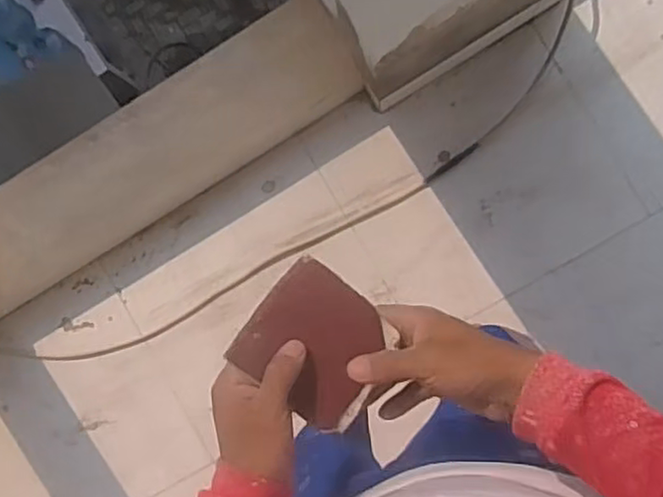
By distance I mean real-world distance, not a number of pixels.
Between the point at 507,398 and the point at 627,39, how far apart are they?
1084 millimetres

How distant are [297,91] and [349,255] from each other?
33.8cm

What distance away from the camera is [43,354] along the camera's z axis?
55.64 inches

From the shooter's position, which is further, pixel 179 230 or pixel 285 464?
pixel 179 230

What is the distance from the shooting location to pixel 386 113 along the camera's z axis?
1.320m

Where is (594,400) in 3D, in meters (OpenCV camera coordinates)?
(0.168, 0.097, 0.434)

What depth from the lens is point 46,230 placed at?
4.469 feet

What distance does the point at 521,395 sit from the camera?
1.521 ft

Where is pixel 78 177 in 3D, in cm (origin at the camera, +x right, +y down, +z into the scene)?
(-51.2, -14.3, 134.5)

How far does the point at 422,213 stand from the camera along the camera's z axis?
4.408ft

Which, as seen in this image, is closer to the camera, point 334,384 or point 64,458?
point 334,384

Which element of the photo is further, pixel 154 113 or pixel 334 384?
pixel 154 113

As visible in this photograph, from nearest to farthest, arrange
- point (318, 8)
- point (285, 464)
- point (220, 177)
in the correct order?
point (285, 464), point (318, 8), point (220, 177)

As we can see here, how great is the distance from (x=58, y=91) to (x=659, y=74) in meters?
1.756

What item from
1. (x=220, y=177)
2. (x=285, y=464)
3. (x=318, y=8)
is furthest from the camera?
(x=220, y=177)

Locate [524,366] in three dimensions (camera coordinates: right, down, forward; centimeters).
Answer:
(13.2, 8.1, 46.5)

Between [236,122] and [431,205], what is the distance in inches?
16.52

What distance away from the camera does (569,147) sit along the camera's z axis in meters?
1.313

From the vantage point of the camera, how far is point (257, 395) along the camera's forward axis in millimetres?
474

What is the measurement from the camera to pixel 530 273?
133.3cm

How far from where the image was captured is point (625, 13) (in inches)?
52.12

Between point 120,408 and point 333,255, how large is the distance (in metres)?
0.564

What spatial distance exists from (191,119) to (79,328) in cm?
50.4
